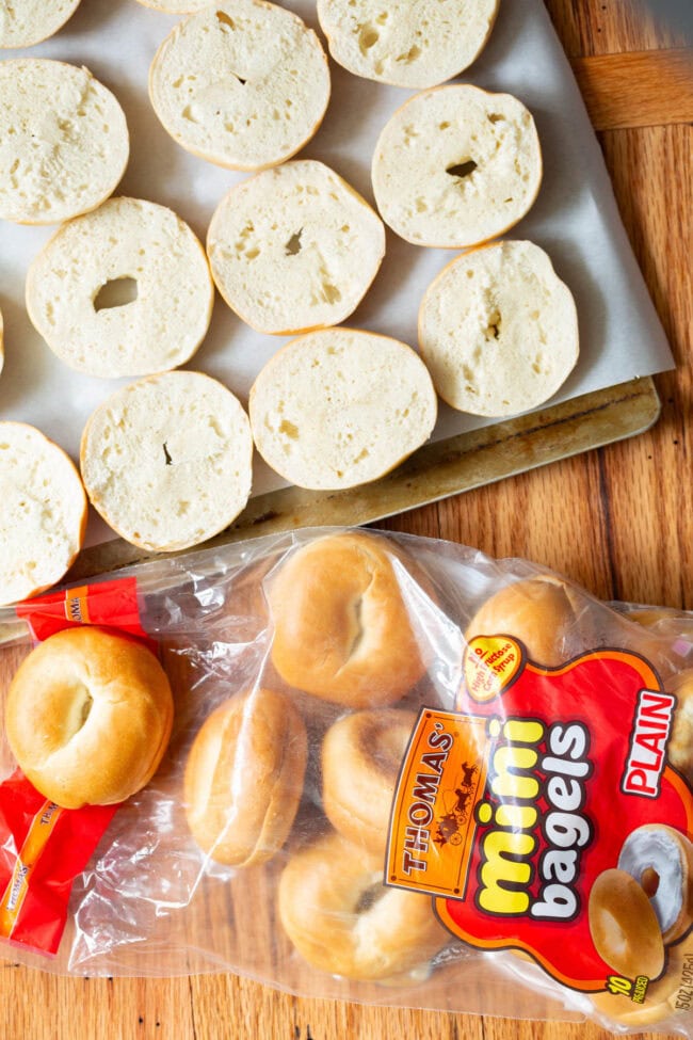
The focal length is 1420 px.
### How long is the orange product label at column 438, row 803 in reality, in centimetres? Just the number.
6.2

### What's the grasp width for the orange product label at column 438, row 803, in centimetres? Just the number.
2.7

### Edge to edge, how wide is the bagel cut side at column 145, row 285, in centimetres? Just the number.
7.2

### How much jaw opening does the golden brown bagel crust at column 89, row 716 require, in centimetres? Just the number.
6.8

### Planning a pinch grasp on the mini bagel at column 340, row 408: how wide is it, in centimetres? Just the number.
7.4

